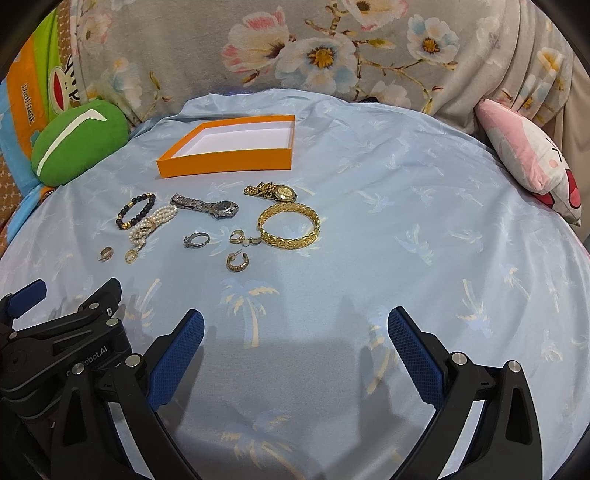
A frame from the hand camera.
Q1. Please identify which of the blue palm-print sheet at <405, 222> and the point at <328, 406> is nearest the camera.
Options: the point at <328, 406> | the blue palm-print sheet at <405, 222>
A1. the point at <328, 406>

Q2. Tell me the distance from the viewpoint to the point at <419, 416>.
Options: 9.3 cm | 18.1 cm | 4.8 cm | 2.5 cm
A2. 9.3 cm

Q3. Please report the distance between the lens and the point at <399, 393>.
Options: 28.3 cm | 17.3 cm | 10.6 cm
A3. 10.6 cm

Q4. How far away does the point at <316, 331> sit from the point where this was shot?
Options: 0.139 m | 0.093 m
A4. 0.139 m

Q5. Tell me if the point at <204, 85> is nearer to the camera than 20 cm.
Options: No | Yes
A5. No

